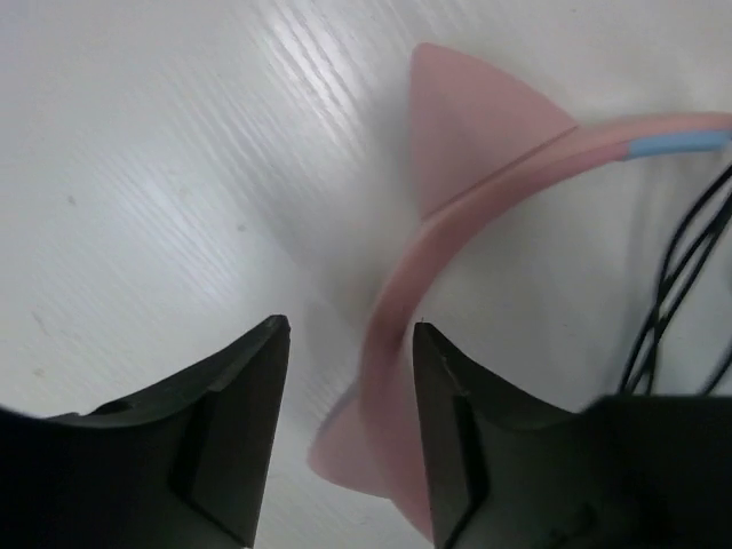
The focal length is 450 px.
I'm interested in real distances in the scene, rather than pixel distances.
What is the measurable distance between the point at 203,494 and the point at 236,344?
0.046 meters

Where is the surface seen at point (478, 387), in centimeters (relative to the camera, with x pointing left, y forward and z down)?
(-2.2, 8.9, 2.2)

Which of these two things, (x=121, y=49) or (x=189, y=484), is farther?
(x=121, y=49)

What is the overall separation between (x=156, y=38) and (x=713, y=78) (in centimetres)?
18.1

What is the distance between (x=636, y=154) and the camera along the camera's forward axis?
13.5 centimetres

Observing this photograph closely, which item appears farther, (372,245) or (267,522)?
(267,522)

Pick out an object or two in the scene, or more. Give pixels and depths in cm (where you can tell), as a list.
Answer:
- pink headband [480,195]: 14.4 cm
- black cord [683,293]

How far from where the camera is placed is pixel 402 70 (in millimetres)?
147

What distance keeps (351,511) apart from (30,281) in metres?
0.169

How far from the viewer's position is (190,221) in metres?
0.167

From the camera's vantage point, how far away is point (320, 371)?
0.603 feet

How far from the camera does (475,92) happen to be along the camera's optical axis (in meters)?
0.141

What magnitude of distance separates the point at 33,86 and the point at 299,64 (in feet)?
0.310

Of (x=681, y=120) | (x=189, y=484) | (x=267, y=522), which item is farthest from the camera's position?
(x=267, y=522)

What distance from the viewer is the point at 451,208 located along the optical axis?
148 mm

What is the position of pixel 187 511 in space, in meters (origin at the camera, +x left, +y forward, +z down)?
(0.029, 0.071, 0.037)

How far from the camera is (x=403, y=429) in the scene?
0.179 m

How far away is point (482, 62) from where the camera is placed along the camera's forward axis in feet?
0.470
